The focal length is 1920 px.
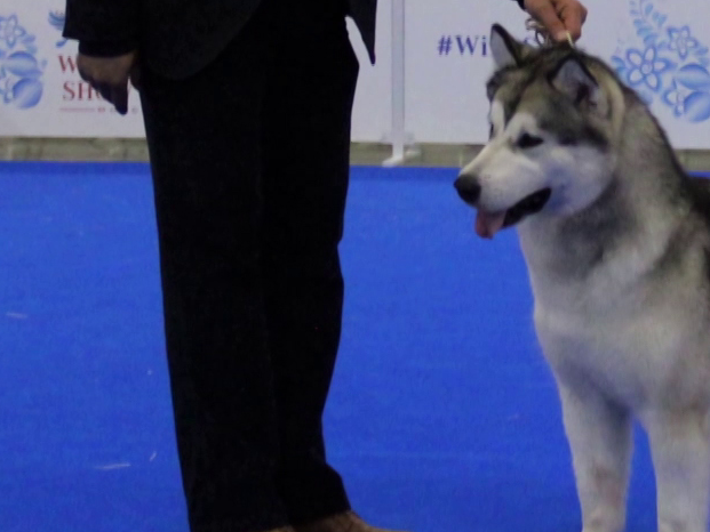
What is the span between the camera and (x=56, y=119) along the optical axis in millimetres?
9078

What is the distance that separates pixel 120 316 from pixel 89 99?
3.38m

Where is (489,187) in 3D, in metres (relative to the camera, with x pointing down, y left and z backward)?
(-0.12, -0.20, -2.90)

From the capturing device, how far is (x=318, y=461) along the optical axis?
3584 mm

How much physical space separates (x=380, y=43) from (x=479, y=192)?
5.70m

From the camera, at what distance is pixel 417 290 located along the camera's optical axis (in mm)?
6013

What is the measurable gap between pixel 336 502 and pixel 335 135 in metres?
0.68

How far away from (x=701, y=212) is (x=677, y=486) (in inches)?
17.9

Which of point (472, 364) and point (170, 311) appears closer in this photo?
point (170, 311)

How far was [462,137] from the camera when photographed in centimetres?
858

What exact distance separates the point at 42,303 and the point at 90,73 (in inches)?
109

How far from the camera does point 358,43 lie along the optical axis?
815cm

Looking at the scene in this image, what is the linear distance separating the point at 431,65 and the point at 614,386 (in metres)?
5.62

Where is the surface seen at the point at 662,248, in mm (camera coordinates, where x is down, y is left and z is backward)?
(-26, -492, -3059)

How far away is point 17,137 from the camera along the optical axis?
930 cm

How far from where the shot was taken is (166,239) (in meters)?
3.36

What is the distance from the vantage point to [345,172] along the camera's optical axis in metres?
3.54

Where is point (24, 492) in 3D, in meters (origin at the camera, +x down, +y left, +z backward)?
(0.45, 0.65, -4.03)

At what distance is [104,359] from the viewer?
5.19m
